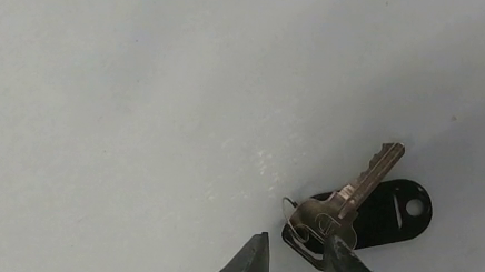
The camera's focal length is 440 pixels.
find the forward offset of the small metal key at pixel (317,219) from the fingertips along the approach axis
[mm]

about 10 mm

